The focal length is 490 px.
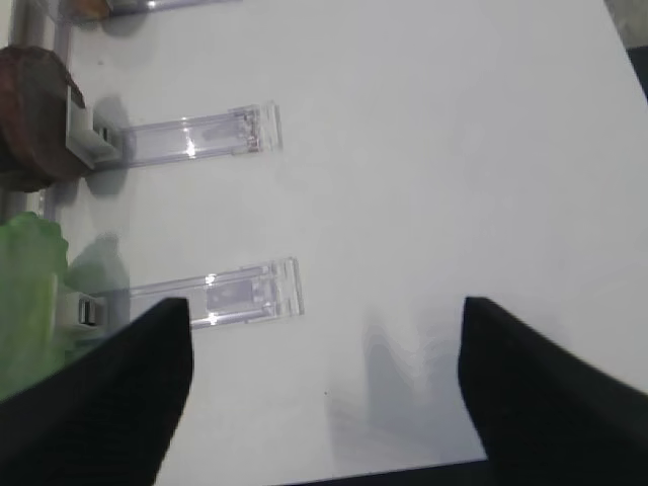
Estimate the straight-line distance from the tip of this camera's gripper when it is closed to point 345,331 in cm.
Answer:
20.1

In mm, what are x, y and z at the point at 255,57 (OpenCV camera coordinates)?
(-57, -136, 398)

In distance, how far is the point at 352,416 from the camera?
301 mm

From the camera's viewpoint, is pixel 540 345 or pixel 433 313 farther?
pixel 433 313

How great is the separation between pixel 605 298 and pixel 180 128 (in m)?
0.319

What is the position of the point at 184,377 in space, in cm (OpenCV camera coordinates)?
(-3.3, 3.5, 11.5)

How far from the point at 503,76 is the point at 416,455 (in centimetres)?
27.5

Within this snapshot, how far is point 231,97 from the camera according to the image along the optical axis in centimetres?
38.5

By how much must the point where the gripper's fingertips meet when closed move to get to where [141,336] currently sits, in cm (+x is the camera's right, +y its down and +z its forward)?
(-3.5, -0.4, -2.7)

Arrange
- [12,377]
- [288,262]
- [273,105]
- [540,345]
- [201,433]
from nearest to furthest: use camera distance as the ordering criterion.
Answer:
[540,345] < [12,377] < [201,433] < [288,262] < [273,105]

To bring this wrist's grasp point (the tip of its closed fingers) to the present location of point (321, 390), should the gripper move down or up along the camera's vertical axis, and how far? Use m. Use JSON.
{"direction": "down", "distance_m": 0.076}

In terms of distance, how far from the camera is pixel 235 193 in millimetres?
356

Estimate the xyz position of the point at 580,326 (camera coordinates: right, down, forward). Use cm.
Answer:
(15.9, 6.2, 31.1)

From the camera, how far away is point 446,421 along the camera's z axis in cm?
29.8

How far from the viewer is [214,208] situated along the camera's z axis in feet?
1.160

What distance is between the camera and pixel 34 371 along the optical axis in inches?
10.53

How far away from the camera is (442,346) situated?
0.312 m

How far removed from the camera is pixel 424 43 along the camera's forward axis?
393 millimetres

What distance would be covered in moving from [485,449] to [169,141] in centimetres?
32.8

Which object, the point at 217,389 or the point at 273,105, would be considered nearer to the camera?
the point at 217,389

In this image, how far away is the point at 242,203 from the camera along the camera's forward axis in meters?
0.354

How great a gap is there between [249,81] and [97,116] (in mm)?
114

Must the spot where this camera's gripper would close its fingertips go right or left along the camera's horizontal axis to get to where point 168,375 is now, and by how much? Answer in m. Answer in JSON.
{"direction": "left", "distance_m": 0.033}

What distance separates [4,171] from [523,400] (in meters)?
0.329

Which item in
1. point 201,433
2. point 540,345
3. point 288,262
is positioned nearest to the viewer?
point 540,345

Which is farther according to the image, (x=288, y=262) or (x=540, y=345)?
(x=288, y=262)

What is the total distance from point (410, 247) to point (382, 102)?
0.117 meters
